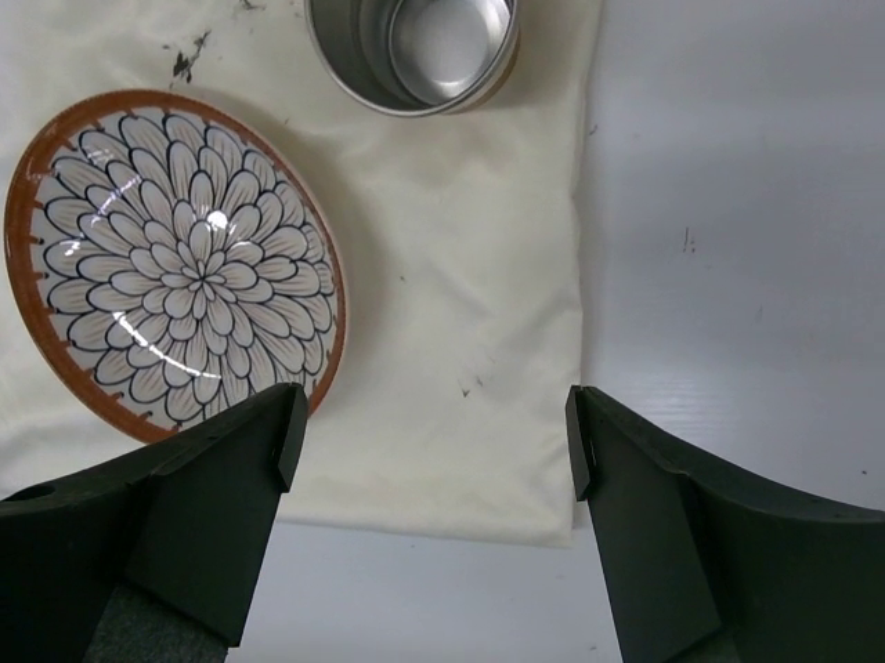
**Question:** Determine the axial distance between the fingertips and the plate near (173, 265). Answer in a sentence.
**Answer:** Along where the gripper points, the separation between its tips and the plate near (173, 265) is 152 millimeters.

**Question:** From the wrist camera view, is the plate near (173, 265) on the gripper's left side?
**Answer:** yes

